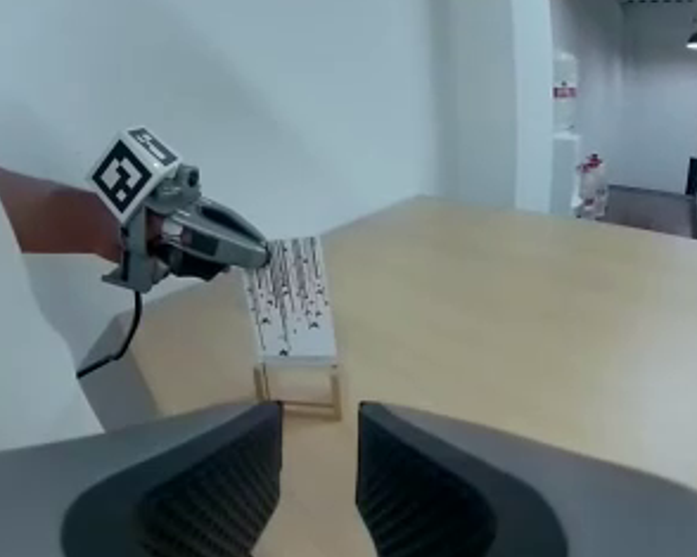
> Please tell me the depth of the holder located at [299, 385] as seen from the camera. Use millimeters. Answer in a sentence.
Seen from the camera, the holder located at [299, 385] lies at a depth of 409 mm.
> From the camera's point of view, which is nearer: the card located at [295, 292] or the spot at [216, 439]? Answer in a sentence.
Between the card located at [295, 292] and the spot at [216, 439], the lens is nearest to the spot at [216, 439].
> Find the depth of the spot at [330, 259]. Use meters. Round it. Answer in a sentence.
Relative to the camera, the spot at [330, 259] sits at a depth of 0.77 m.
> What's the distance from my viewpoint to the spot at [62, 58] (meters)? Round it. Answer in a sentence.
Seen from the camera, the spot at [62, 58] lies at a depth of 0.41 m.
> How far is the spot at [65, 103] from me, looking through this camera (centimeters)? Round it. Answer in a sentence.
The camera sees the spot at [65, 103] at a depth of 44 cm.
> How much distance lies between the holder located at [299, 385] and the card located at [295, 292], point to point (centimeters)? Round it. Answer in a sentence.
Measured in 3D, the distance from the holder located at [299, 385] to the card located at [295, 292] is 11 cm.
